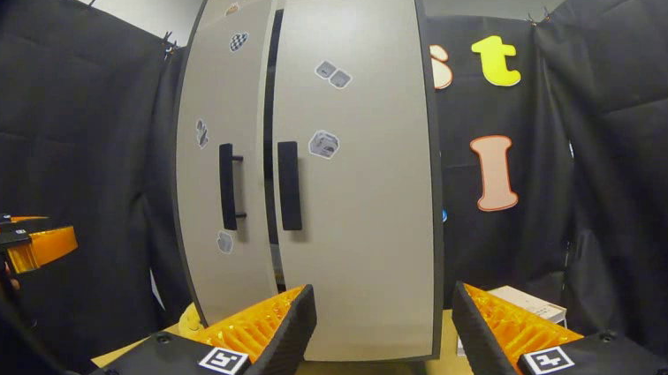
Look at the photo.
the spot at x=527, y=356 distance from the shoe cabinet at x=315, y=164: 382 millimeters
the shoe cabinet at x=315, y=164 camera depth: 416 millimeters
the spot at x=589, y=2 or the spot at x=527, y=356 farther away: the spot at x=589, y=2
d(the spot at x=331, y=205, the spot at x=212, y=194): 219 millimeters
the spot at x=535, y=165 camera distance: 901 millimeters
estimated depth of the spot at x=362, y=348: 448 millimeters
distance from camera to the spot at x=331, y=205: 423 millimeters
